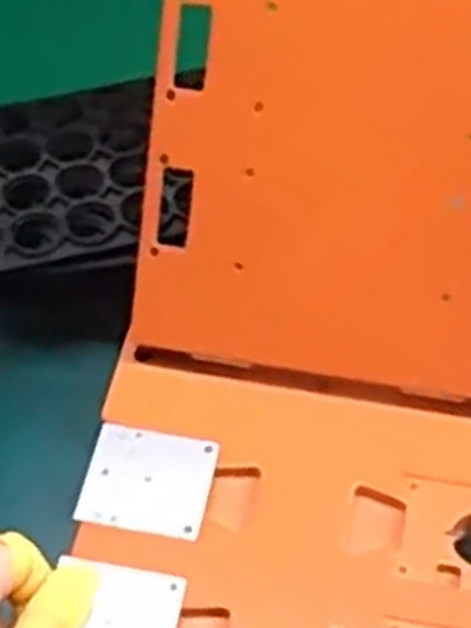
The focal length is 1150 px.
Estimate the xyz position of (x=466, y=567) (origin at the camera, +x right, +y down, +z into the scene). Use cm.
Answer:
(8.4, 9.2, 41.4)

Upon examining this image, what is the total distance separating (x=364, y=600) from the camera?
406mm

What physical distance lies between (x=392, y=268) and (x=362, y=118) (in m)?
0.06

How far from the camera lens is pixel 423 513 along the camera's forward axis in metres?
0.43

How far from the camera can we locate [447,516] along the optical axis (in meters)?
0.43

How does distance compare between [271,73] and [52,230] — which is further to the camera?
[52,230]

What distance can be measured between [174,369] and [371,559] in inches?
4.40

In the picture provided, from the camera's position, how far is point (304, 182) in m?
0.44

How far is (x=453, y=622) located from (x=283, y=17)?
226 mm

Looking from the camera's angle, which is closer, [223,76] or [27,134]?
[223,76]

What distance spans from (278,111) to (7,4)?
653 mm

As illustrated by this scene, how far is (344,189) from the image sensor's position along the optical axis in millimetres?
441

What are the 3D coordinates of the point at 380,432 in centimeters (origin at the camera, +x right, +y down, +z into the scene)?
(5.7, 4.7, 44.9)

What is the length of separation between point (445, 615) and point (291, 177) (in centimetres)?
17.2

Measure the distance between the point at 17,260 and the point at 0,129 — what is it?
0.08 meters

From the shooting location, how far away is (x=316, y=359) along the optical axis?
0.46m

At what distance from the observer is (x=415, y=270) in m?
0.44

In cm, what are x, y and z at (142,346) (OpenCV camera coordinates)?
(-3.7, 1.3, 46.4)

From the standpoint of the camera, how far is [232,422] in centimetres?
45.3

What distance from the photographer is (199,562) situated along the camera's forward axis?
1.363 feet
